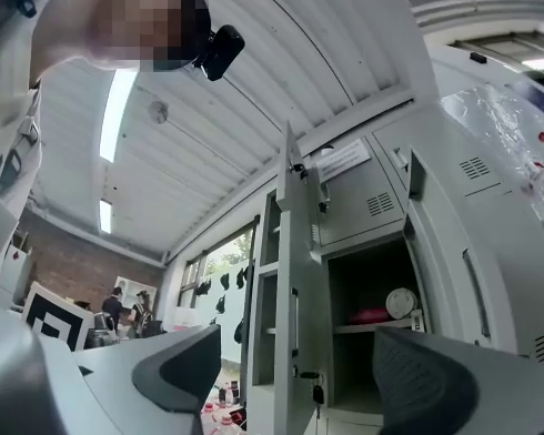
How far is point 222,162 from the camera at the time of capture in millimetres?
2027

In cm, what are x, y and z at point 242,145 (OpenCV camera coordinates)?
(-33.3, -80.0, 185.3)

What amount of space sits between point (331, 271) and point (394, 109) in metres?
1.59

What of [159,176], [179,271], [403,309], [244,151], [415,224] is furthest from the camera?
[179,271]

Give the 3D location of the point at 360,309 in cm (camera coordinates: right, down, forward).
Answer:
(33.7, 34.7, 52.5)

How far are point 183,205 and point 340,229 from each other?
2.75 m

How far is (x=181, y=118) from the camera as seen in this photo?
157.3 centimetres

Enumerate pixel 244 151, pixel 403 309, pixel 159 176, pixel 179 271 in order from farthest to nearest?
pixel 179 271, pixel 159 176, pixel 244 151, pixel 403 309

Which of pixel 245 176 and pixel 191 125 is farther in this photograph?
pixel 245 176

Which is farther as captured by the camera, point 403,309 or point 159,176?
point 159,176

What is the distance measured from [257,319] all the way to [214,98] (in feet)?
5.94

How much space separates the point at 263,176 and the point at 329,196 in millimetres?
1442

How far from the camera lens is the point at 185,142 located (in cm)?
180.1

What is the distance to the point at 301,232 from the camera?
382mm

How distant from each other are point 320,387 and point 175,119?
7.177 ft

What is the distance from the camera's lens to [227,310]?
6.353ft

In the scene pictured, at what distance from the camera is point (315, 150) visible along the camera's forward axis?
163.7 cm

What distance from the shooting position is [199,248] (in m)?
3.23

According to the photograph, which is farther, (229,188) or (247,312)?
(229,188)

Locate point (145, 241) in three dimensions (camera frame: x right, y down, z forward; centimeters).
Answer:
(-311.5, 47.6, 367.4)

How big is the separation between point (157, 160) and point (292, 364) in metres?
2.51

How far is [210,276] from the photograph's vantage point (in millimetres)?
2676

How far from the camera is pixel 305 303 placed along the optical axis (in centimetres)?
30.1
